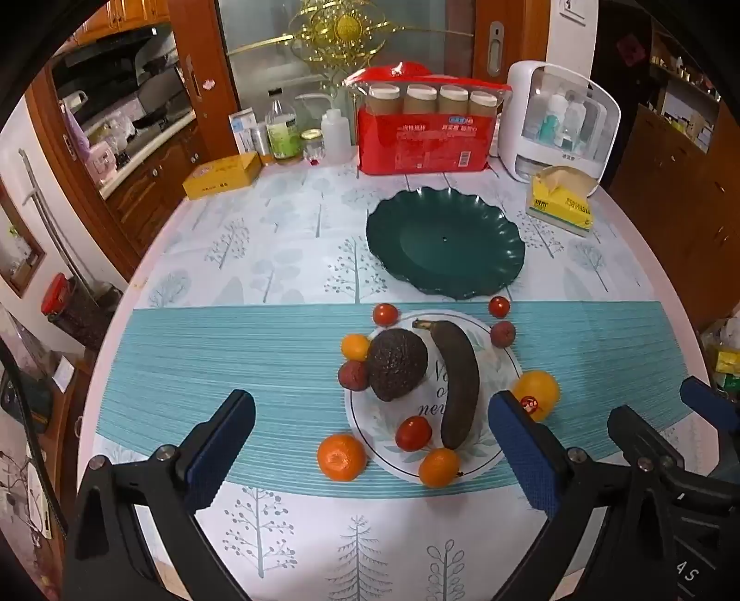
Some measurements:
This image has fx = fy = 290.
**Question:** Verify: width of the red tomato seen at (412, 433) > 0.8 inches?
**Answer:** Yes

